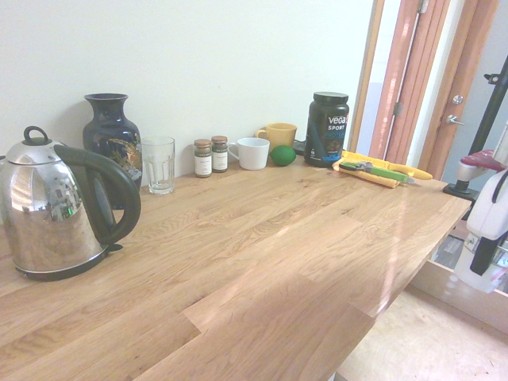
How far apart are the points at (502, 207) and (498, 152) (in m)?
0.092
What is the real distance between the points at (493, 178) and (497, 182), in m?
0.006
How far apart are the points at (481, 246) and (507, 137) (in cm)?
16.4
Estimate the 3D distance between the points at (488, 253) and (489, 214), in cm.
12.4
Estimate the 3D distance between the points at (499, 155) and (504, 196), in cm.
7.8
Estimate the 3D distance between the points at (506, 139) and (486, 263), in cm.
18.7
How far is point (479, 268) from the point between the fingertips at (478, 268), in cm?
1.0
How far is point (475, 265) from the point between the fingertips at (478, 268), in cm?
1.1
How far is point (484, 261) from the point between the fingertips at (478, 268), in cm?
2.5
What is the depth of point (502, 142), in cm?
39.9
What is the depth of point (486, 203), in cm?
36.6
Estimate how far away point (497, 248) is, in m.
0.442
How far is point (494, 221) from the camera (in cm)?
36.1
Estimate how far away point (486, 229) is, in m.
0.369
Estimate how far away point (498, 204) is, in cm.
35.7
